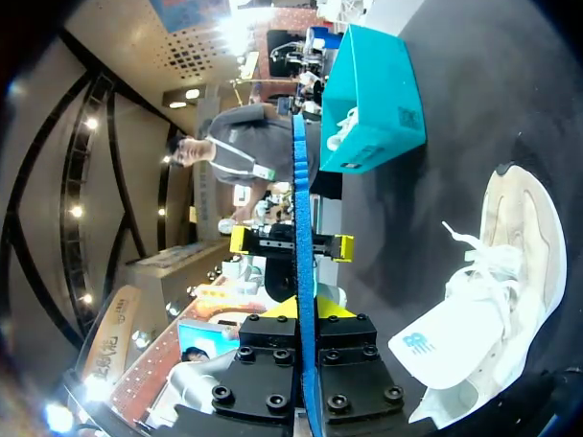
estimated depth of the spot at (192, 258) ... 19 feet.
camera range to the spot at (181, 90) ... 16 feet.
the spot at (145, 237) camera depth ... 17 feet.
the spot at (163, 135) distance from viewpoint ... 18 feet.
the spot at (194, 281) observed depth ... 18 feet.
